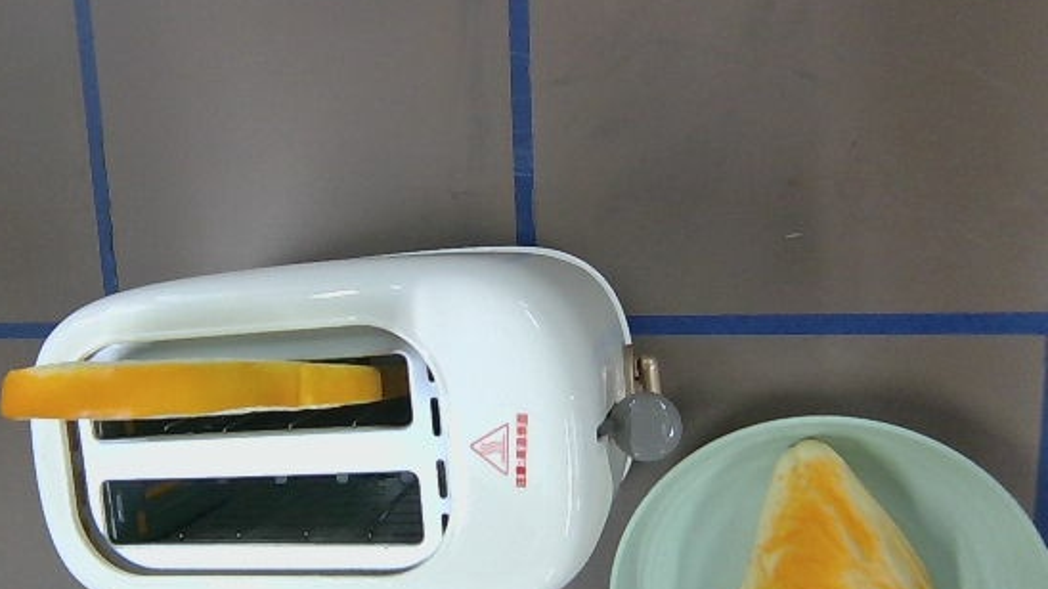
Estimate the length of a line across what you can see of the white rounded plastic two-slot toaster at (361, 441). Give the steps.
Physical size ~ 24.5 cm
Edges: (37, 474), (674, 410)
Size in pixels = sqrt((674 - 37)**2 + (474 - 410)**2) = 640 px
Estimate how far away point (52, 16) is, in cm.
49.6
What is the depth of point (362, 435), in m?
0.315
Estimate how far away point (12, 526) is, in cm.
57.1
